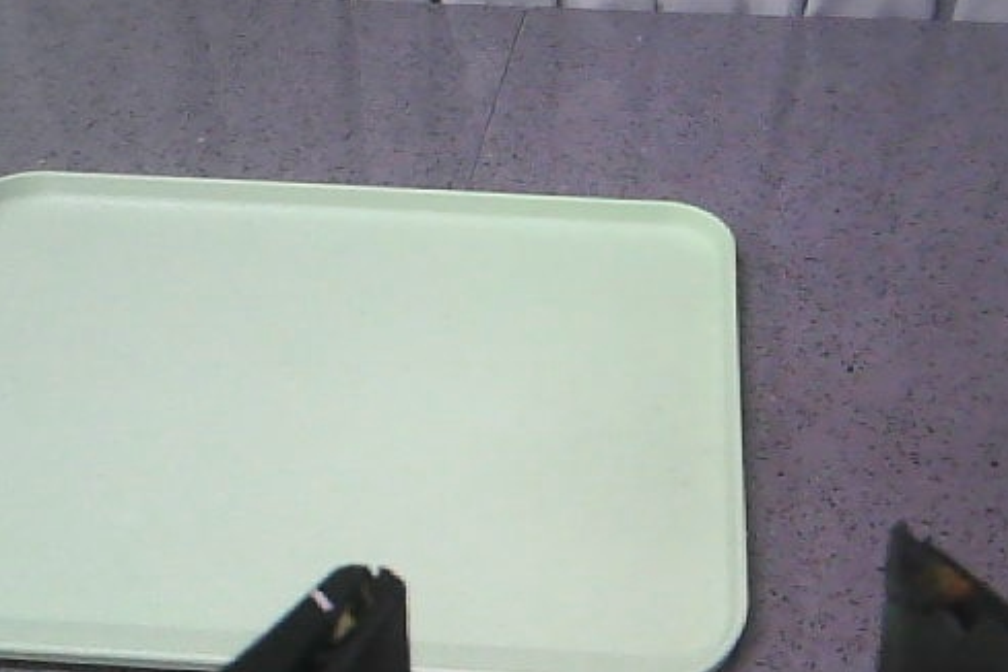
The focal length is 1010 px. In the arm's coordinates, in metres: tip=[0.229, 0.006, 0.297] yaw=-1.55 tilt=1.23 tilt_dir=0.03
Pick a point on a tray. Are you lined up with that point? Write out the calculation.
Tray: at (242, 388)
Going straight down, the gripper lands: below the picture
Error right in the picture ≈ -0.162 m
Error up in the picture ≈ 0.240 m
Picture right, in the arm's axes = (cos(yaw), sin(yaw)) = (cos(-1.55), sin(-1.55)) = (0.021, -1.000)
Picture up, in the arm's axes = (-sin(yaw), cos(yaw)) = (1.000, 0.021)
Move = error right * picture right + error up * picture up = -0.162 * (0.021, -1.000) + 0.240 * (1.000, 0.021) = (0.237, 0.167) m
Goal = tip + move = (0.229, 0.006) + (0.237, 0.167) = (0.466, 0.173) m
Distance to move = sqrt(0.237^2 + 0.167^2) = 0.290 m
Lined up (within 0.02 m)? 0.290 >= 0.02, so no
